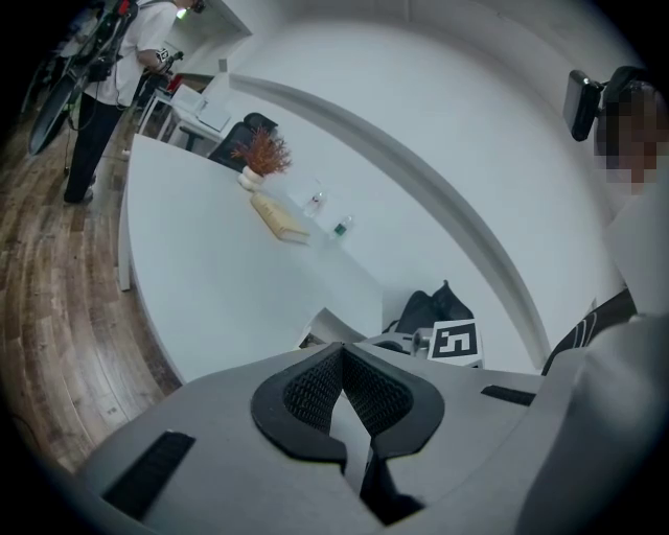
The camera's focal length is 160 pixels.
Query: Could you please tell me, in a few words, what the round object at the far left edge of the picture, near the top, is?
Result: A bicycle wheel
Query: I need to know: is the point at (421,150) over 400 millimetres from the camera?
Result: yes
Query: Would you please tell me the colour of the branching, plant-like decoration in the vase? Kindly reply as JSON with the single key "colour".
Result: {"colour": "reddish-orange"}
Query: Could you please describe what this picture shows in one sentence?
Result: A wide-angle view from a gripper shows a white room with a wooden-look floor and a white table holding a few items, with one person standing at the upper left and another partly visible at the right with their face blurred out.
